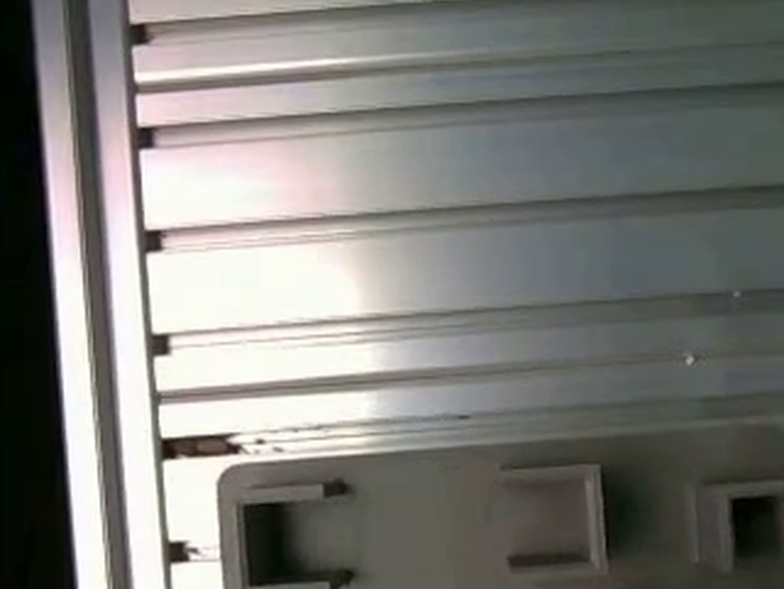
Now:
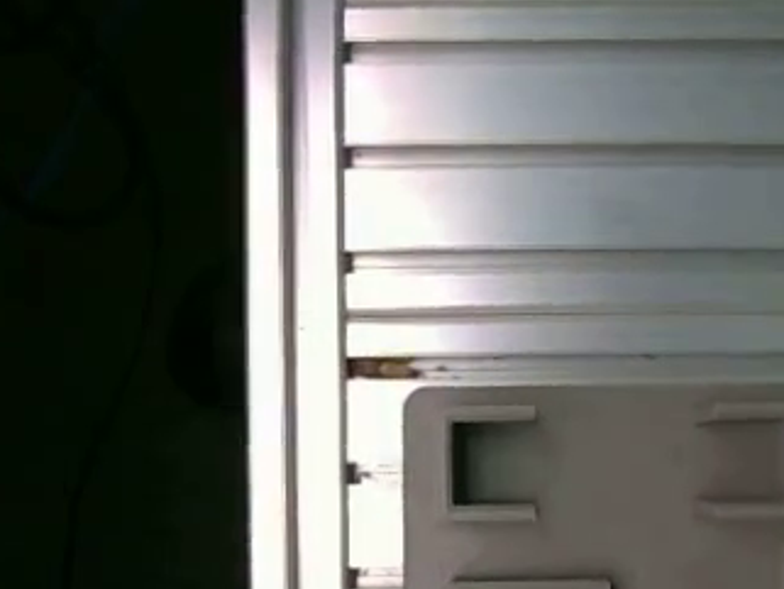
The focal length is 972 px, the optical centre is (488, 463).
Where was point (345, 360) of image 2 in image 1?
[160, 441]
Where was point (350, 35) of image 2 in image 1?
[144, 120]
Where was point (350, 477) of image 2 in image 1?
[175, 555]
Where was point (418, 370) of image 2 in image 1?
[238, 444]
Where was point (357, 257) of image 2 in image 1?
[168, 339]
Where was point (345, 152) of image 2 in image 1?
[148, 237]
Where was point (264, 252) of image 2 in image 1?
[74, 341]
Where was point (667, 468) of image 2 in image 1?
[482, 528]
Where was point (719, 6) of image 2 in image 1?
[507, 66]
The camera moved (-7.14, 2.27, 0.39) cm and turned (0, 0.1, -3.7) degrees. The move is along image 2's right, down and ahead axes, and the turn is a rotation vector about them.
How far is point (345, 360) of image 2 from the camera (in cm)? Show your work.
Match in image 1: (160, 441)
Lens distortion: small
Corrected for the turn = (160, 441) rotated by (0, -0.1, 3.7) degrees = (160, 420)
Shift in x = 160 - 345 = -185 px
Pixels from centre = 160 - 488 = -328 px
Depth = (focal length * move right - pixels from centre * move ahead) / shift = (972 * (-7.14) - (-328) * 0.39) / (-185) = (-6940.08 - (-127.92)) / (-185) = -6812.16 / (-185) = 36.8 cm
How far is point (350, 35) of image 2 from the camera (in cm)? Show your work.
Match in image 1: (144, 120)
Lens distortion: small
Corrected for the turn = (144, 120) rotated by (0, -0.1, 3.7) degrees = (165, 98)
Shift in x = 165 - 350 = -185 px
Pixels from centre = 165 - 488 = -323 px
Depth = (focal length * move right - pixels from centre * move ahead) / shift = (972 * (-7.14) - (-323) * 0.39) / (-185) = (-6940.08 - (-125.97)) / (-185) = -6814.11 / (-185) = 36.8 cm
